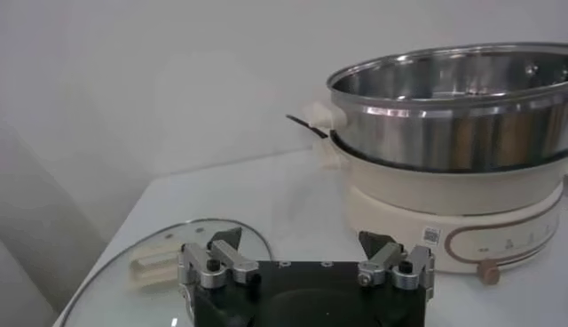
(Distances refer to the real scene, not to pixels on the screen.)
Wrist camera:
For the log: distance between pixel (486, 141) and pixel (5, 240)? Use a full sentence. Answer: In the real scene, pixel (486, 141) and pixel (5, 240) are separated by 104.1cm, point to point.
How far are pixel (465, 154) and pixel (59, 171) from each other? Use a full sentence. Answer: Pixel (465, 154) and pixel (59, 171) sit about 81.3cm from each other.
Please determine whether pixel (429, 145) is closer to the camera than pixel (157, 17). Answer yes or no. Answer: Yes.
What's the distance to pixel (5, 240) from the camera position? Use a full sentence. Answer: From the viewpoint of this photo, pixel (5, 240) is 74.3cm away.
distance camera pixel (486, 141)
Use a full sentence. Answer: Measured from the camera, pixel (486, 141) is 24.5cm away.
